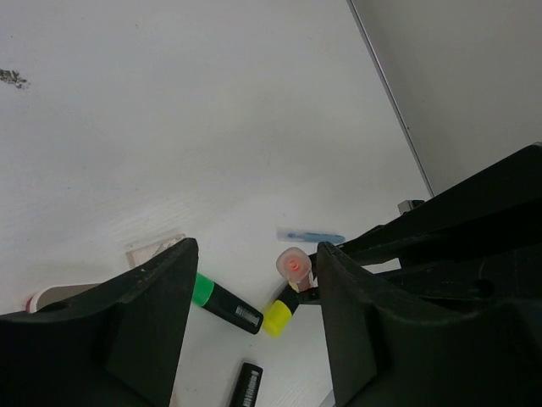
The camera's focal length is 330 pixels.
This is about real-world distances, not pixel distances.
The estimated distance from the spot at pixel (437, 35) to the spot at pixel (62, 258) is 77.3 cm.
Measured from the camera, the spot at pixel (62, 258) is 26.4 cm away.
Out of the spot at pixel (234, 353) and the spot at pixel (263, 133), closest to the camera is the spot at pixel (234, 353).
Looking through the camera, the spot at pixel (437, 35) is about 67.8 cm away.
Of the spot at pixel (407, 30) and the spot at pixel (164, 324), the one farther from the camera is the spot at pixel (407, 30).
